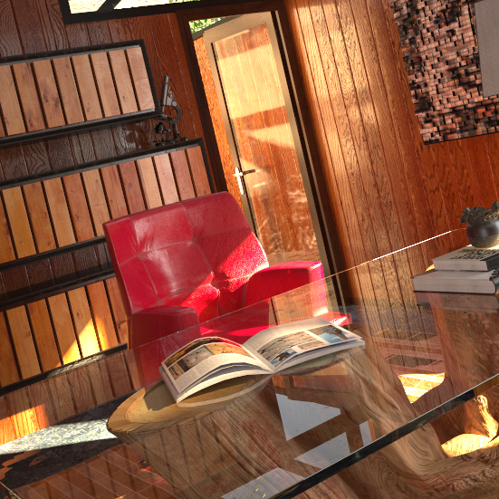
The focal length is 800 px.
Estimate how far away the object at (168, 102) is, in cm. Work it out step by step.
Edge pixels: (163, 76), (173, 143)
True span ≈ 34.7 cm
Apparent span = √((173 − 163)² + (143 − 76)²) = 68 px
Depth = focal length × true span / apparent span = 800 × 34.7 / 68 = 408.2 cm
